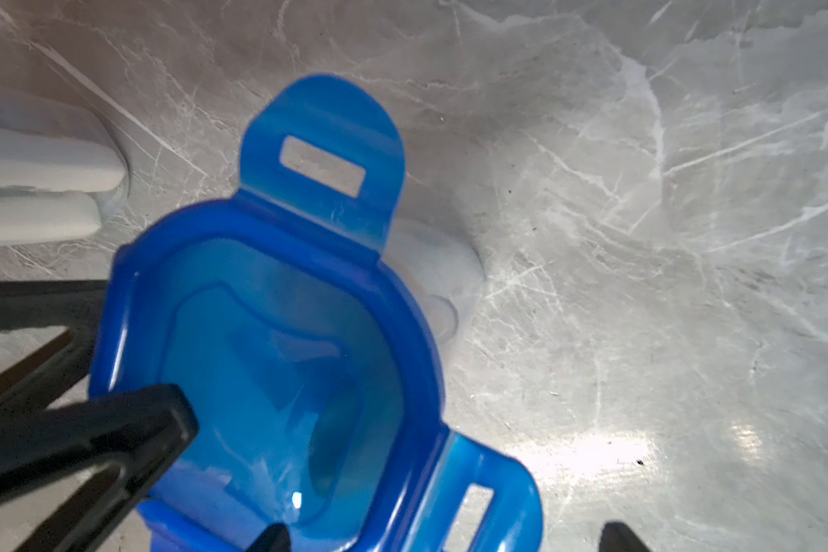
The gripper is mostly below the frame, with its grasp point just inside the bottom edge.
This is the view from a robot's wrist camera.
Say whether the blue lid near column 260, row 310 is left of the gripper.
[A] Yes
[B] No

[A] Yes

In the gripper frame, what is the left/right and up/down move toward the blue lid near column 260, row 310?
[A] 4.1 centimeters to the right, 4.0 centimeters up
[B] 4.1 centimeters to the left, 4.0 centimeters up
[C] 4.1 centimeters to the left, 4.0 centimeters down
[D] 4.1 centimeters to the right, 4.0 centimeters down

[B] 4.1 centimeters to the left, 4.0 centimeters up

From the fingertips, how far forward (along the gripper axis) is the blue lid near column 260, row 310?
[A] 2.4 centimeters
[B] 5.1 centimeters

[A] 2.4 centimeters

